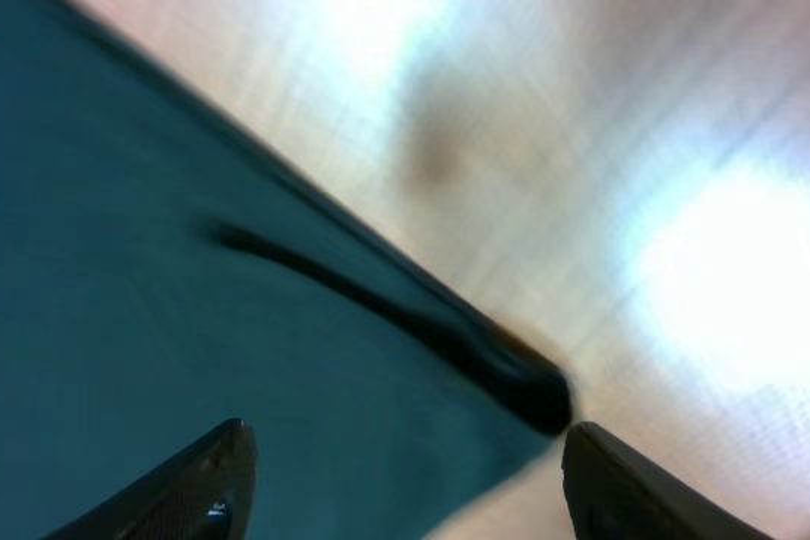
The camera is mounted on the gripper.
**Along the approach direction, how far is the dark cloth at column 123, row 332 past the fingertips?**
Approx. 4.4 inches

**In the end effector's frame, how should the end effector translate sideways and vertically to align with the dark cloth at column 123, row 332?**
Left 5.1 inches, down 1.8 inches

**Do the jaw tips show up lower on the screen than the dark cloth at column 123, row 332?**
Yes

